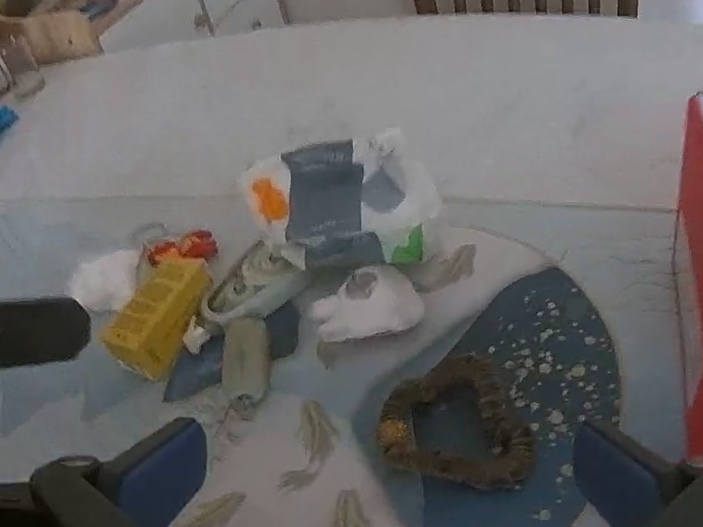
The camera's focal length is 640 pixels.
Operator: Does dragging the brown scrunchie rightward take it away from the middle of the image?
Robot: Yes.
Operator: In standard image coordinates, is the x value of the brown scrunchie less than half the image width?
Robot: No.
